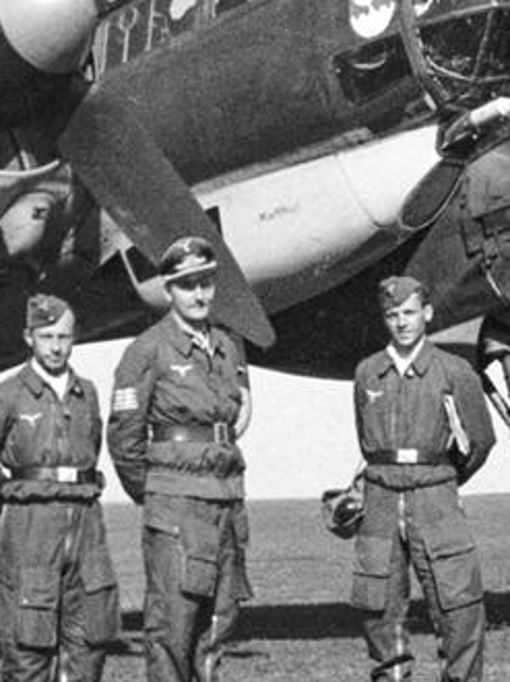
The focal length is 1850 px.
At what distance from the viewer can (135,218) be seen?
11.0 metres

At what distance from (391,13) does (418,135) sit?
740 mm

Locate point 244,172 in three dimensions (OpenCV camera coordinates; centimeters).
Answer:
(-7, -106, 1170)

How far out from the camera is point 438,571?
26.6ft

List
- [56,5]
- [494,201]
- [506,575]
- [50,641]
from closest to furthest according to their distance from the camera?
[50,641] → [56,5] → [494,201] → [506,575]

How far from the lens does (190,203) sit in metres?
11.0

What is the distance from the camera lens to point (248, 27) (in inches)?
455

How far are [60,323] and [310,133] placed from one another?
12.0ft

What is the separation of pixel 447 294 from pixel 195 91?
237 cm

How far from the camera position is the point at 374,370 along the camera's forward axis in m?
8.49

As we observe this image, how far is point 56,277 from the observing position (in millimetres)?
12013

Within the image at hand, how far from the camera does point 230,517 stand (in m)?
8.15

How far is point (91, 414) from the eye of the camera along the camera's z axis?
824 centimetres

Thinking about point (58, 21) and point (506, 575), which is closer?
point (58, 21)

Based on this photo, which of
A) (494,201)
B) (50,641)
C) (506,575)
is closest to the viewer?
(50,641)

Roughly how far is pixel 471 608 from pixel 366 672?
2.66m

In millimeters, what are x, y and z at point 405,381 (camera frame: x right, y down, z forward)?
(678, 182, 8377)

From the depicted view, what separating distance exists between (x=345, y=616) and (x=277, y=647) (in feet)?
10.1

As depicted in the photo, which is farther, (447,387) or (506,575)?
(506,575)

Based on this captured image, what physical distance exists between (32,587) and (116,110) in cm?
392

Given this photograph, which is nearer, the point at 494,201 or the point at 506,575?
the point at 494,201

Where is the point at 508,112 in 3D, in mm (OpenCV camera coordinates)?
(1515, -1363, 11157)

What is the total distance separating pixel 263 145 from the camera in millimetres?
11522
